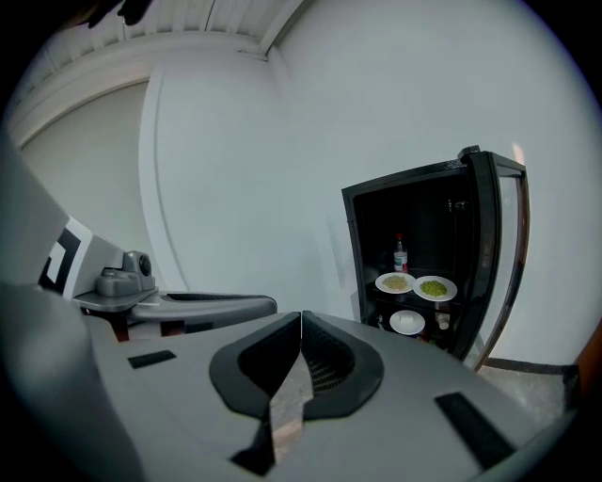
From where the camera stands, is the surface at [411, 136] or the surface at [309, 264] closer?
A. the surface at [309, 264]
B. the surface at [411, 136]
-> B
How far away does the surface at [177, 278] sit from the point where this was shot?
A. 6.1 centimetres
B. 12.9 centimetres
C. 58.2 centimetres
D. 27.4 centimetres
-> C
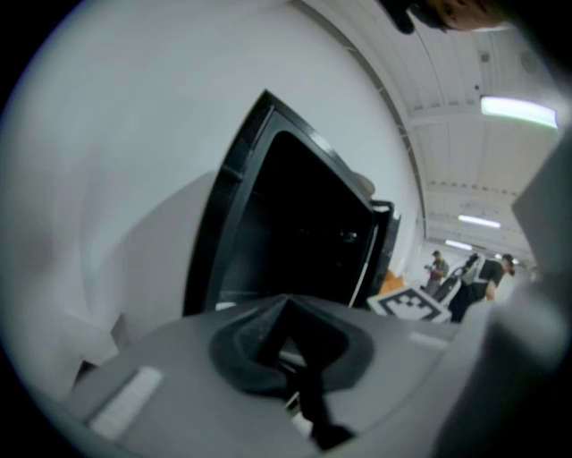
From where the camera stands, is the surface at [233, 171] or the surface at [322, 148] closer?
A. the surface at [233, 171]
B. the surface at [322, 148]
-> A
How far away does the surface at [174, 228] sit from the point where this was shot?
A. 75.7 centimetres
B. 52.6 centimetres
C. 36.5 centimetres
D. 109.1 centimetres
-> C
